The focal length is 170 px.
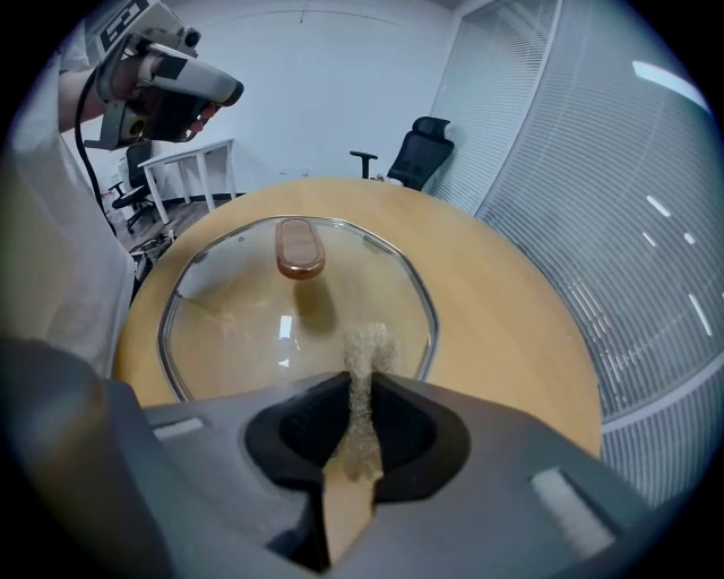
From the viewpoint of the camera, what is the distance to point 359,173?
1.77 m

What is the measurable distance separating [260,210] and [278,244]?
23.5 cm

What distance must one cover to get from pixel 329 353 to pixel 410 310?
108mm

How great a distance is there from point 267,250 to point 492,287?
15.63 inches

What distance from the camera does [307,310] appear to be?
174mm

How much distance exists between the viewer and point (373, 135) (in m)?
1.43

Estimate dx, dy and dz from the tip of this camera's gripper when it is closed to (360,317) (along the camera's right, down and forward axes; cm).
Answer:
(0.3, -2.2, 7.6)

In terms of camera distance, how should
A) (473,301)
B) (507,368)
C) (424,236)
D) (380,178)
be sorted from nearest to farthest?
1. (507,368)
2. (473,301)
3. (424,236)
4. (380,178)

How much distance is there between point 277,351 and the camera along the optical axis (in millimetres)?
141

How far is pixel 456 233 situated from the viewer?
0.42 m

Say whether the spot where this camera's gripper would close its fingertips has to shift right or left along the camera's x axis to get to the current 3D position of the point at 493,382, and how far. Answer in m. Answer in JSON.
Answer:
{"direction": "right", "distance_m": 0.166}

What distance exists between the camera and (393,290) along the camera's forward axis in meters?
0.22

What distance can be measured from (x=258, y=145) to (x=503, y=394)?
8.091ft

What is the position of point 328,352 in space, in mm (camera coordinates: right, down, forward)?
(-33, 59, 152)

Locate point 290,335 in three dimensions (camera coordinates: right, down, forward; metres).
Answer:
(-0.071, 0.045, 0.153)

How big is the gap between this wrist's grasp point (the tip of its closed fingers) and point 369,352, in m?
0.01

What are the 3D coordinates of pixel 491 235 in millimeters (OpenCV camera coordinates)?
(452, -187, 512)

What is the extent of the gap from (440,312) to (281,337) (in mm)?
193

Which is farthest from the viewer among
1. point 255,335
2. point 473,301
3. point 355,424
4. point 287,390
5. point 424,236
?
point 424,236

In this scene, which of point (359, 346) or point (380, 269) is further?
point (380, 269)

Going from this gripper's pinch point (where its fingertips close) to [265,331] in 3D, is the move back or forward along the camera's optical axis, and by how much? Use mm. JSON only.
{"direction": "forward", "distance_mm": 42}

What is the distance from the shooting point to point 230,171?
1.47 metres

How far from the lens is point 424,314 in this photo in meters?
0.20

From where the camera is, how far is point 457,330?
0.666 feet

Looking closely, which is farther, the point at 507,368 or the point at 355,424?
the point at 507,368

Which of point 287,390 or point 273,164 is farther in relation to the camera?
point 273,164

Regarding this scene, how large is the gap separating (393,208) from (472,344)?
36.0 cm
